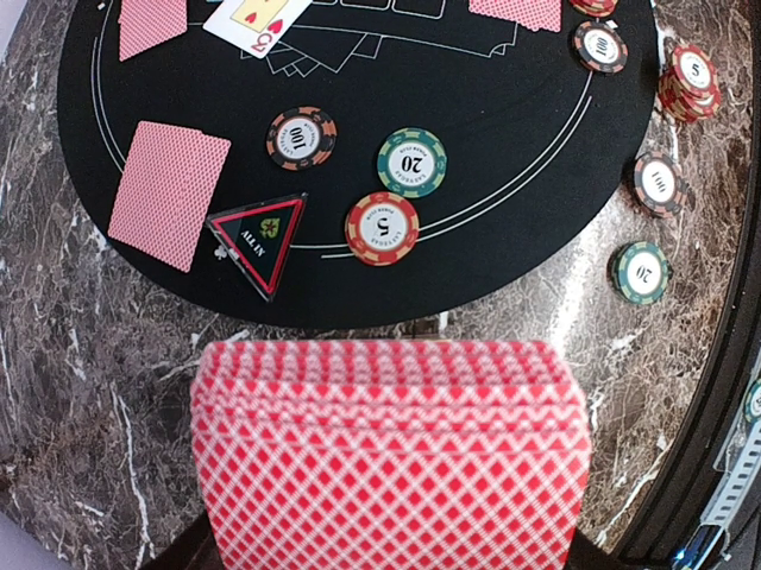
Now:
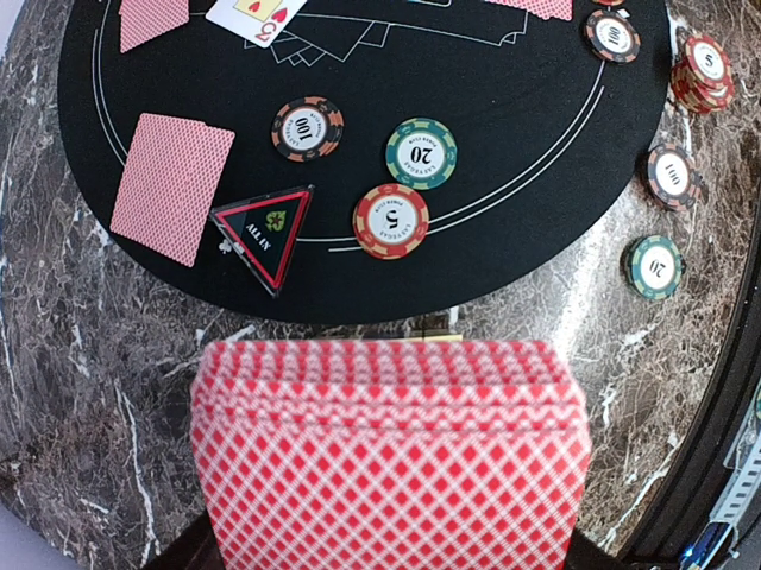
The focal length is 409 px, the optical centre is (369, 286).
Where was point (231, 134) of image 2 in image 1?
[227, 143]
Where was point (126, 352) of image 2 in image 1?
[122, 355]
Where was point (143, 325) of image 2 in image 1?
[139, 330]
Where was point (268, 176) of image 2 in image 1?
[262, 184]
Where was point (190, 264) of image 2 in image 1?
[186, 269]
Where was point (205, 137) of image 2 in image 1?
[201, 145]
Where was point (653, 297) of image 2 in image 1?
[640, 302]
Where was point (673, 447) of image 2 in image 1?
[662, 450]
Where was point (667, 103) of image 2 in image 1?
[654, 112]
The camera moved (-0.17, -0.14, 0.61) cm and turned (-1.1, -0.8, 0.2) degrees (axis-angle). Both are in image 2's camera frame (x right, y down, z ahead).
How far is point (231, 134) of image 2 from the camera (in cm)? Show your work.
Same point in image 1: (227, 143)
Lens distortion: too large to triangulate
Estimated depth ≈ 22.8 cm
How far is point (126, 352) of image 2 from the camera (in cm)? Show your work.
Same point in image 1: (122, 355)
Lens distortion: too large to triangulate
Estimated depth ≈ 26.6 cm
